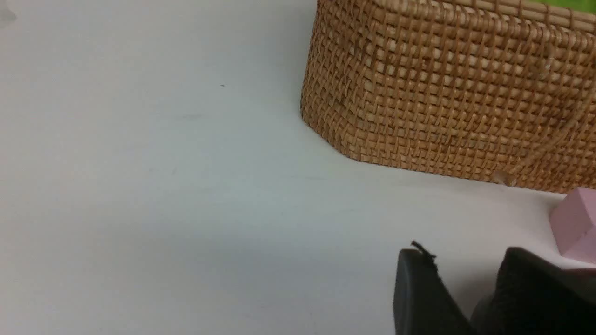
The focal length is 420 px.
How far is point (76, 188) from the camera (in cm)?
24.3
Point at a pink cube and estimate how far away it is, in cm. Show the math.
Position in the image: (574, 224)
Endpoints: (572, 190), (572, 258)
Span in the image = 258 − 190 = 68 px
True span ≈ 4.4 cm
Depth = focal length × true span / span in the image = 420 × 4.4 / 68 = 27.2 cm
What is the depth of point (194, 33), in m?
0.389
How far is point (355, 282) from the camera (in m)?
0.229
